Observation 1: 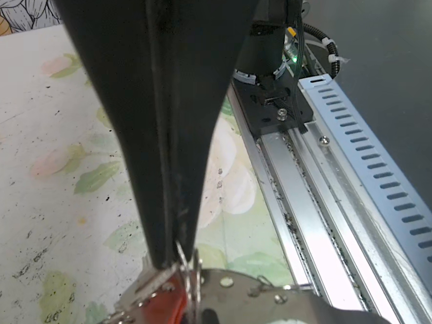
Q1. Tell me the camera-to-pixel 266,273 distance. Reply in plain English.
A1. Pixel 266,273 sits about 0.266 metres away.

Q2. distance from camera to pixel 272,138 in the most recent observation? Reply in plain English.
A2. About 0.354 metres from the camera.

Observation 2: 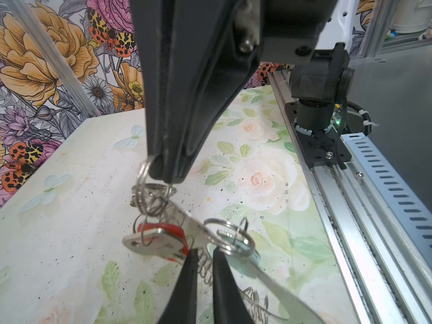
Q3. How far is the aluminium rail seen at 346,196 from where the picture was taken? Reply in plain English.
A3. The aluminium rail seen at 346,196 sits about 0.295 metres away.

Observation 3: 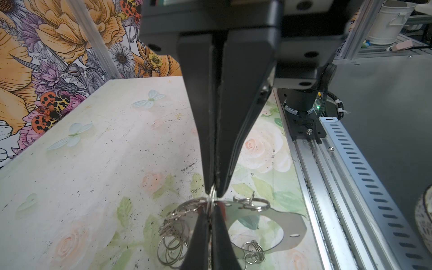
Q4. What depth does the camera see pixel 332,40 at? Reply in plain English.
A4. Roughly 0.068 metres.

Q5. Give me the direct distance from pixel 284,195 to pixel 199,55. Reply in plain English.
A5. About 0.272 metres apart.

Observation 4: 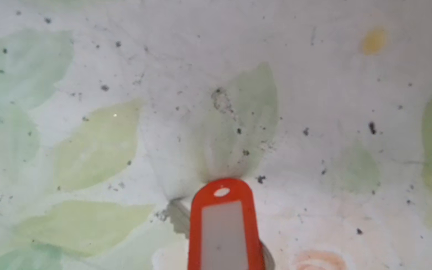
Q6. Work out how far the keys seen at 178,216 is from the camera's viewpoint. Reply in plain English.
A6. About 0.147 metres from the camera.

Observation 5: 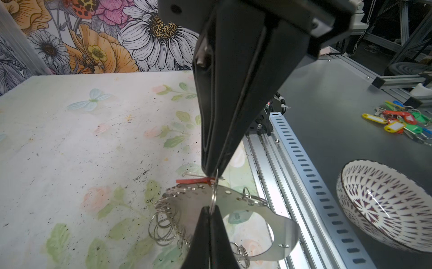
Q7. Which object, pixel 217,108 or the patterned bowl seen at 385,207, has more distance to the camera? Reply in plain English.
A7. The patterned bowl seen at 385,207.

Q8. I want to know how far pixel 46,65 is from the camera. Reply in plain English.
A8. 0.613 metres or so.

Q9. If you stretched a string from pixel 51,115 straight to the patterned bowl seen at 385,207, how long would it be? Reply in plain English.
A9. Close to 0.728 metres.

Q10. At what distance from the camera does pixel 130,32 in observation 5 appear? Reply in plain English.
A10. 0.565 metres.

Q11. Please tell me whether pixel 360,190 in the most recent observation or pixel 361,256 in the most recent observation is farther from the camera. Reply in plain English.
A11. Pixel 360,190 in the most recent observation is further.

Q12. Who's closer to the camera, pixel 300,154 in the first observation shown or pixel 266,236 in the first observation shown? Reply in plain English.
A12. The nearer one is pixel 266,236 in the first observation shown.

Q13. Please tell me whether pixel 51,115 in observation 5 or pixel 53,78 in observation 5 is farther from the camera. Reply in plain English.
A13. Pixel 53,78 in observation 5.

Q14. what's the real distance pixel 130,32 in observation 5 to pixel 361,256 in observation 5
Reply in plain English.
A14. I'd say 0.798 metres.

